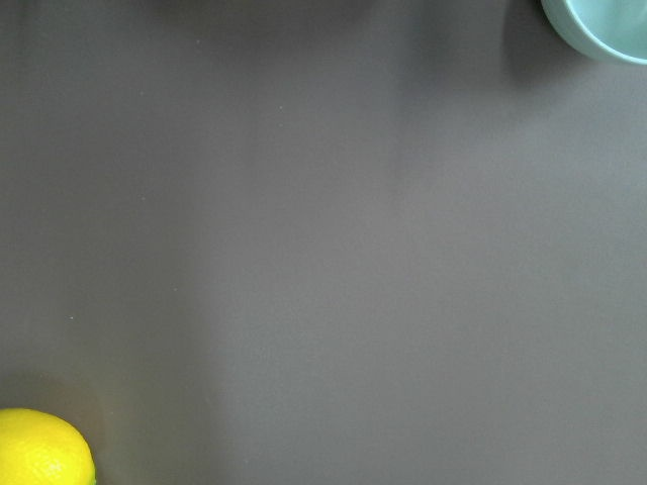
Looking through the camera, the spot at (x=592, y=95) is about 33.5 centimeters away.
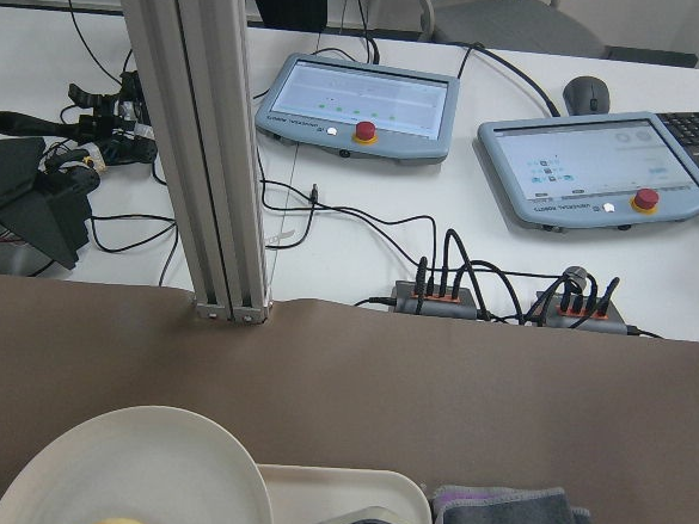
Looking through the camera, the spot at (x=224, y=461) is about 41.8 centimeters away.
